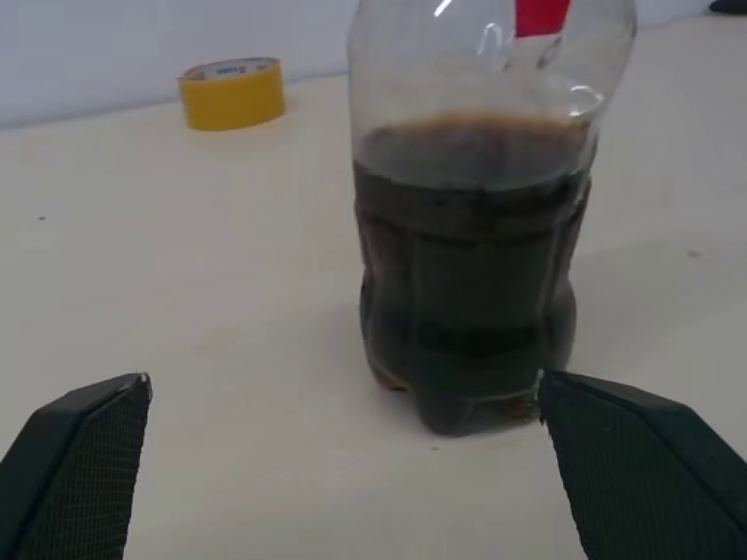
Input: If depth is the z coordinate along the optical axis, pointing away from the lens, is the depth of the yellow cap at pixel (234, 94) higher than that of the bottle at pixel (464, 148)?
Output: yes
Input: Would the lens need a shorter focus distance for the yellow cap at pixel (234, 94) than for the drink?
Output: no
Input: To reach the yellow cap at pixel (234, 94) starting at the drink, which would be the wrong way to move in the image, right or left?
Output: right
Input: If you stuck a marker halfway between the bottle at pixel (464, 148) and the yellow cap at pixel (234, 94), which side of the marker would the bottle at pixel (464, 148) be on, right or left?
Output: right
